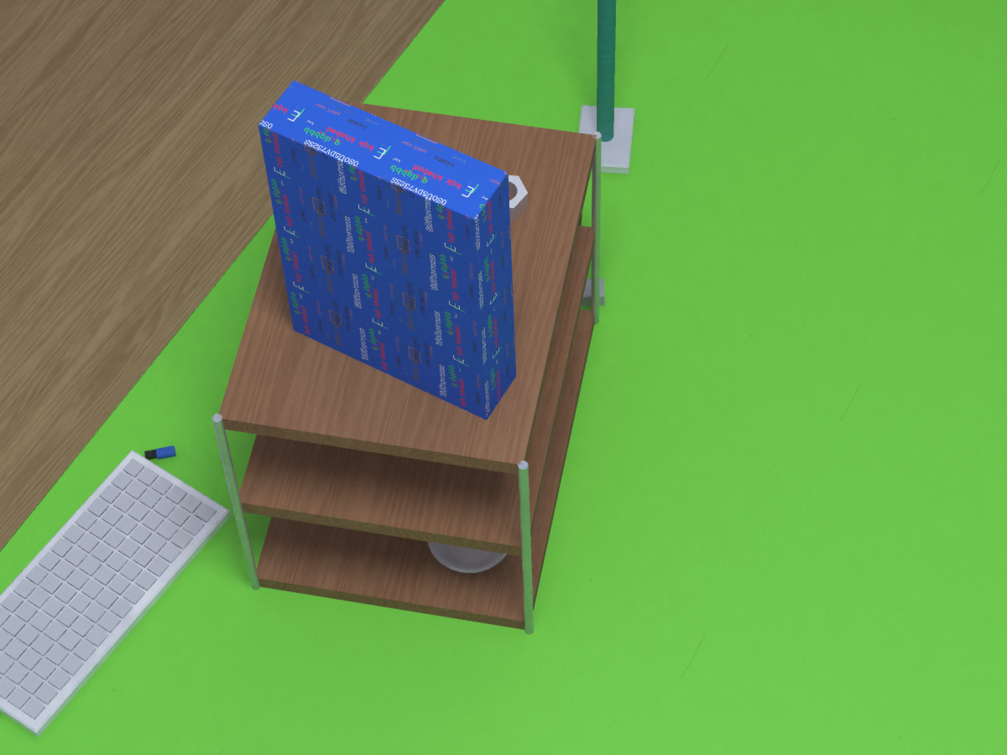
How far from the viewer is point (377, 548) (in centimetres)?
248.4

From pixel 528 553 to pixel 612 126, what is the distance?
63.3cm

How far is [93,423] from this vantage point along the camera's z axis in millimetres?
3407

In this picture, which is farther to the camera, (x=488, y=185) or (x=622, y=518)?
(x=622, y=518)

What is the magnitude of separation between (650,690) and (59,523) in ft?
2.071

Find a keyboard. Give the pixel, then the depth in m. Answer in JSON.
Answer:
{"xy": [96, 585], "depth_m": 2.470}

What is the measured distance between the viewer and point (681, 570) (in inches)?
97.68

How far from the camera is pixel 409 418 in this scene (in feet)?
7.263

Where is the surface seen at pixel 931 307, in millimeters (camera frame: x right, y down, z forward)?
(459, -75, 2649)

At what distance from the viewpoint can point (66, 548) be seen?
2.494m

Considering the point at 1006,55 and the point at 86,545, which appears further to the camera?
the point at 1006,55

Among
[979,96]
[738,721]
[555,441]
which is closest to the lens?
[738,721]

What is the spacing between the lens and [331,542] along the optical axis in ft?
8.165

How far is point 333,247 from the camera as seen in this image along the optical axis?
2.111 meters

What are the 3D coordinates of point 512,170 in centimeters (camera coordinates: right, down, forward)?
(0.8, -19.8, 236.5)

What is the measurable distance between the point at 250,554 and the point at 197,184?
130.9cm

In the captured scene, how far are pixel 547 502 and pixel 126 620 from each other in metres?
0.438

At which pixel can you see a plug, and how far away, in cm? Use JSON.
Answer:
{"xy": [160, 453], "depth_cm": 256.2}

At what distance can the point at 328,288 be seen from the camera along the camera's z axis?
2.173 m
